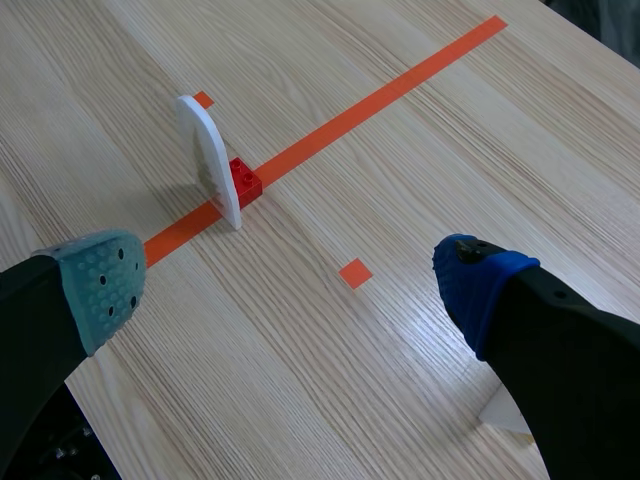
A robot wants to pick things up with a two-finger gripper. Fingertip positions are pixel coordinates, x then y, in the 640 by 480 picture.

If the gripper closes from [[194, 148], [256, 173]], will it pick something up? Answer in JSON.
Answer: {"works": false, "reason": "finger_hits_object"}

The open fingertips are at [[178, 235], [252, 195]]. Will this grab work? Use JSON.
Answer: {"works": false, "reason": "misses"}

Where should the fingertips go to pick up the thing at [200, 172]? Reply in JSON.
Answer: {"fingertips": [[186, 156], [227, 130]]}

